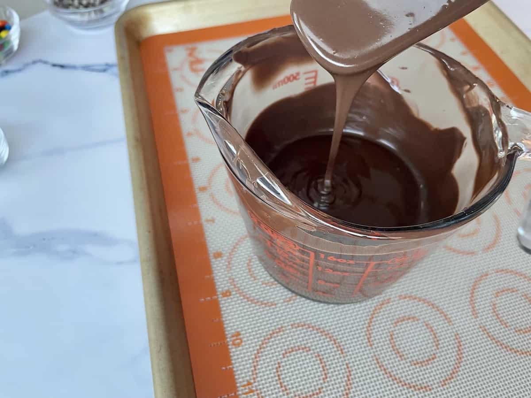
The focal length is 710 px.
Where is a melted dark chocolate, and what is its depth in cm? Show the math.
Position in the image: (362, 156)
Endpoints: (252, 124), (456, 185)
Size in pixels = √((456 - 252)² + (185 - 124)²) = 213 px
True size ≈ 9.8 cm
Depth = focal length × true size / size in pixels = 710 × 9.8 / 213 = 32.7 cm
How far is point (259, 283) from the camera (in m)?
0.31
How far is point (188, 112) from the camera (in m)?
0.36
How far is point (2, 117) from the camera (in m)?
0.36
